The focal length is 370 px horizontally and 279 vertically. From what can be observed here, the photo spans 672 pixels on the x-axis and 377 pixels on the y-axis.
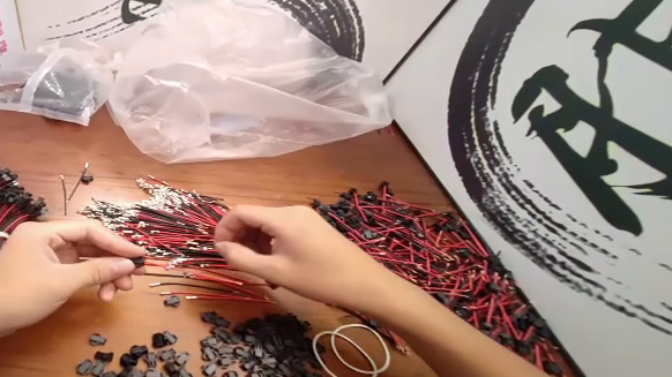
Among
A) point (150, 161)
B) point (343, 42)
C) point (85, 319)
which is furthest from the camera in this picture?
point (343, 42)

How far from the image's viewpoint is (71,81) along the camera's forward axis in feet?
1.34

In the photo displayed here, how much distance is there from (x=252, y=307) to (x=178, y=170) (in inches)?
8.23

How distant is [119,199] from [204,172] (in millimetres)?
118

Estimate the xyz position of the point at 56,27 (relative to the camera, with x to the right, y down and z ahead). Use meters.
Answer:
(-0.396, -0.344, 0.464)

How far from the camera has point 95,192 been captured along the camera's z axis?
332 millimetres

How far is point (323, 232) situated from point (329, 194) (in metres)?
0.22

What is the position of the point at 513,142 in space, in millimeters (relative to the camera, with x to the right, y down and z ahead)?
(160, -64, 520)

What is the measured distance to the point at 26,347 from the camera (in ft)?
0.69

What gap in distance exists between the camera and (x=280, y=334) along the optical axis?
1.027ft

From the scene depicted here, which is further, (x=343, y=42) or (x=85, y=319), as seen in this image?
(x=343, y=42)

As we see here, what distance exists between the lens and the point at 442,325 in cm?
27.3

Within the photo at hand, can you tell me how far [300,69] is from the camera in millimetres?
531

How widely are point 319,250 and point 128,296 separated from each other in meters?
0.16

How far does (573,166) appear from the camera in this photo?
1.528 ft

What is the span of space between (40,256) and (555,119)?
481 millimetres

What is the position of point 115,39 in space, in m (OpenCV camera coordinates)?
(-0.310, -0.317, 0.508)

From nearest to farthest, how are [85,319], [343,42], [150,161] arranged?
[85,319], [150,161], [343,42]

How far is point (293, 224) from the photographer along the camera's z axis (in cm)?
25.5

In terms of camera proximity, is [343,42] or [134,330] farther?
[343,42]

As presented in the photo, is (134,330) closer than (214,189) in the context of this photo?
Yes

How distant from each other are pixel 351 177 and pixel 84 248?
358mm

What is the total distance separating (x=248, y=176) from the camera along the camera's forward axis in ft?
1.49
